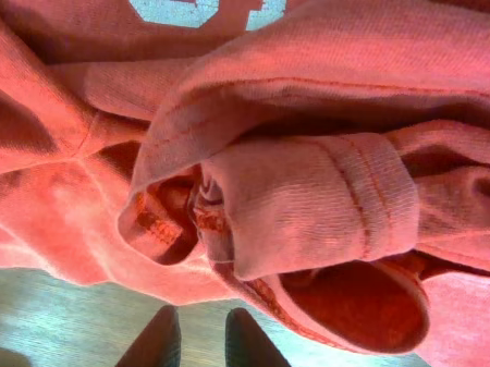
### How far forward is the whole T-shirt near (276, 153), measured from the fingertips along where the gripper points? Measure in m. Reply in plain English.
The axial distance from the jaws to the whole T-shirt near (276, 153) is 0.011 metres.

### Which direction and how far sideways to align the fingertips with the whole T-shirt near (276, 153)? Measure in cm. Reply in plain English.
The lateral move that lines the hand up with the whole T-shirt near (276, 153) is 1.8 centimetres right.

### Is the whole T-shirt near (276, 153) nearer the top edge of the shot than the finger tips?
Yes.

